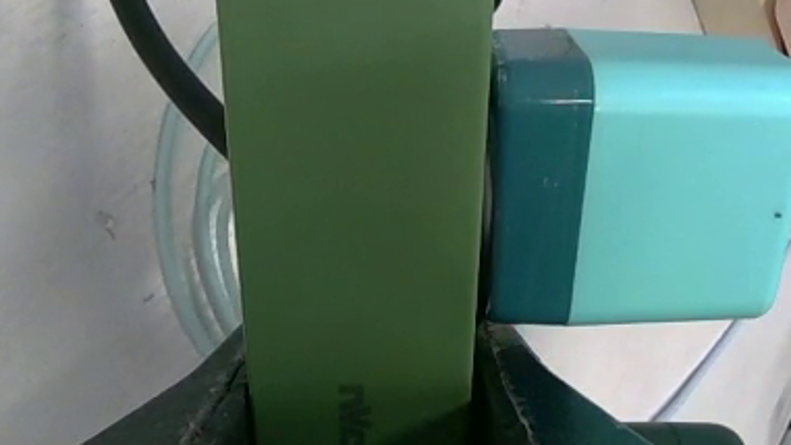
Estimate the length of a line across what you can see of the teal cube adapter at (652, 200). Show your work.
Physical size ~ 4.1 cm
Edge pixels: (651, 320), (654, 33)
Size in pixels = sqrt((654 - 651)**2 + (320 - 33)**2) = 287 px
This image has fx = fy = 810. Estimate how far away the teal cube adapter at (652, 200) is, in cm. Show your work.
Depth = focal length * physical size / size in pixels = 810 * 4.1 / 287 = 11.6 cm
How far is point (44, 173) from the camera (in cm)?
18.0
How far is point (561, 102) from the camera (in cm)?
10.4
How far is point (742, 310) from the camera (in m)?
0.117
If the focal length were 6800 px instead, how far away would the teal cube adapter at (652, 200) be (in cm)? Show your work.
Depth = focal length * physical size / size in pixels = 6800 * 4.1 / 287 = 97.1 cm
